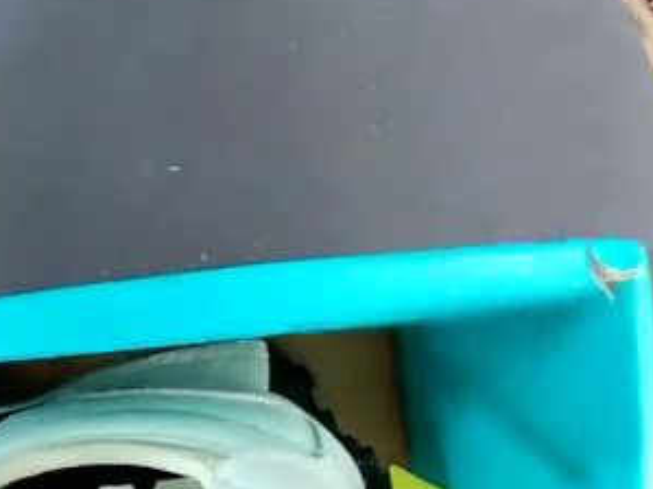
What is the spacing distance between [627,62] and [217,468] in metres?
0.342

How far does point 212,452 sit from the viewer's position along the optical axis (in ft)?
0.242

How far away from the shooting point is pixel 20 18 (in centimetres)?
19.8

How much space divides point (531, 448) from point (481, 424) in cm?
2.7

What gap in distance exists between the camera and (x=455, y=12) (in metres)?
0.237

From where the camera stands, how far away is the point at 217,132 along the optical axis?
203 millimetres

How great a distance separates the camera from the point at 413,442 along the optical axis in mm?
184

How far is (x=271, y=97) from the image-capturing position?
0.210m

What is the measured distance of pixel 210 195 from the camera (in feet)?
0.647

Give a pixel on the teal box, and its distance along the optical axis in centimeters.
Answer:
(533,391), 9.2 centimeters

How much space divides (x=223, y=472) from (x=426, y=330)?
101mm

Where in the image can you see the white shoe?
(97, 457)

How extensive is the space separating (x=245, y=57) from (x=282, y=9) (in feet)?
0.118

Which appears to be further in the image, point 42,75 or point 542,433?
point 42,75

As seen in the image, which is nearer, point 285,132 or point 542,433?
point 542,433

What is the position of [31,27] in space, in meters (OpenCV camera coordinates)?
(-0.164, -0.125, 0.198)

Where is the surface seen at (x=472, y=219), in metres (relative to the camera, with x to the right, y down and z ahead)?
(0.070, -0.013, 0.215)

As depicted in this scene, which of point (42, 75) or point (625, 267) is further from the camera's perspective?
point (42, 75)

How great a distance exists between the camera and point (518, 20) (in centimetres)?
24.4
